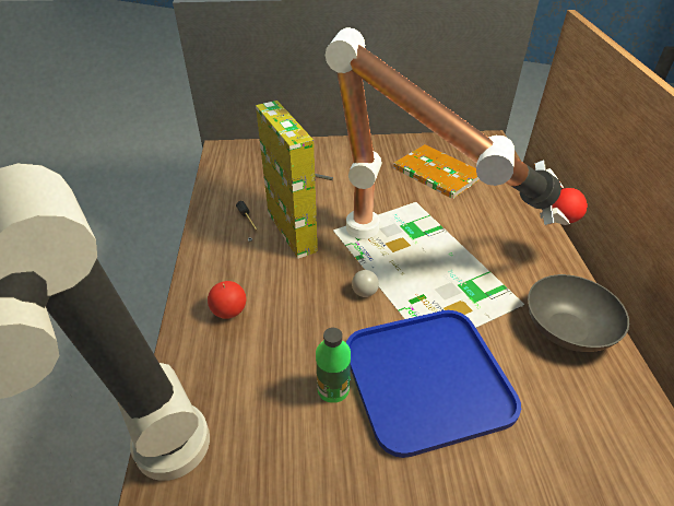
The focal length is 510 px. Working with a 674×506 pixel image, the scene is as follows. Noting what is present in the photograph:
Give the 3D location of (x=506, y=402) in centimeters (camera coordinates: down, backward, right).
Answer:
(26.0, -88.0, 29.4)

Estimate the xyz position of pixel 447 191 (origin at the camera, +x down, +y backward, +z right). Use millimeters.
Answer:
(-160, -1322, 288)

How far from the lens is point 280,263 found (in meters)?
1.143

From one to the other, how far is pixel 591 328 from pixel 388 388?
43.3cm

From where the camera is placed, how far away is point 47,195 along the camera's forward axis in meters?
0.469

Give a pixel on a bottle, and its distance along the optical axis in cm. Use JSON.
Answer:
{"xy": [333, 366], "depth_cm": 81.3}

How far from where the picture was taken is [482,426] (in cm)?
84.7

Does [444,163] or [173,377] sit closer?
[173,377]

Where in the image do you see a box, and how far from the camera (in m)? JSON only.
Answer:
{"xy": [288, 176], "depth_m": 1.019}

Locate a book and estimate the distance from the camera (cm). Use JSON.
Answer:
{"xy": [437, 171], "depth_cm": 138.5}

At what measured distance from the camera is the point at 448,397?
0.888 metres

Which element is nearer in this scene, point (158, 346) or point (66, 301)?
point (66, 301)

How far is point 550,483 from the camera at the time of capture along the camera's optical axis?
0.784 metres

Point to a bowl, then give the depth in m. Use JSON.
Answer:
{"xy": [577, 313], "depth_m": 1.030}

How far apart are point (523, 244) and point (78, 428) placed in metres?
1.454

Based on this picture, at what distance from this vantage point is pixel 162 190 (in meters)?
2.558

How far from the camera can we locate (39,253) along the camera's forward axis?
45.7 centimetres

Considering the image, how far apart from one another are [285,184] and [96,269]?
1.846ft

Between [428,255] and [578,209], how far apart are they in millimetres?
324

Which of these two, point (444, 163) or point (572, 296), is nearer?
point (572, 296)

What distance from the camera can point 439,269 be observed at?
1.127m
